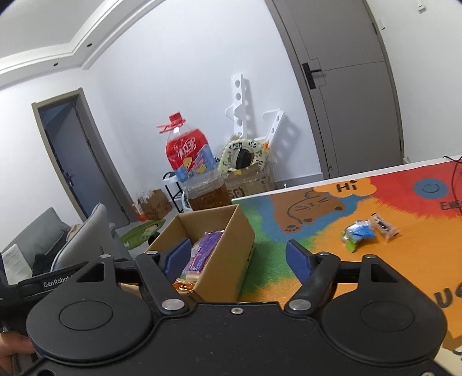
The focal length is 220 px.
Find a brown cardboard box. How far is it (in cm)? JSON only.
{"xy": [158, 205], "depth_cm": 257.9}
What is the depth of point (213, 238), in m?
0.382
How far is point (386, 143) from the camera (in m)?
1.620
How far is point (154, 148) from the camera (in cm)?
239.0
